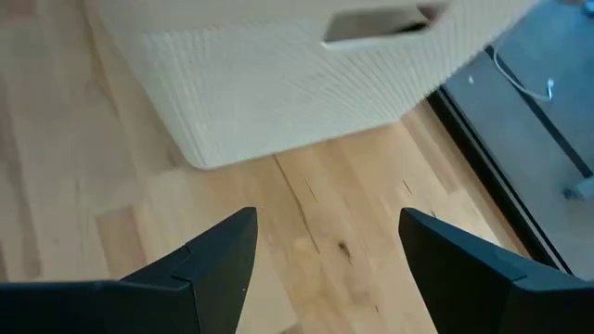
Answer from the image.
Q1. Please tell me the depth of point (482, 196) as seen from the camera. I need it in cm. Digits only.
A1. 37.3

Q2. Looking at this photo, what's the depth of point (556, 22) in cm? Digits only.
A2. 232.9

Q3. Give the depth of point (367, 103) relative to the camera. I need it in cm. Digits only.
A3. 29.0

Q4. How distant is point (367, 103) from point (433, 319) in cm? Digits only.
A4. 23.1

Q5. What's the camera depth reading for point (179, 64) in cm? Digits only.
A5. 16.6

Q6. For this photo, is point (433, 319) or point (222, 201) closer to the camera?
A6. point (433, 319)

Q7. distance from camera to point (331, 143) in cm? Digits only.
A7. 35.4

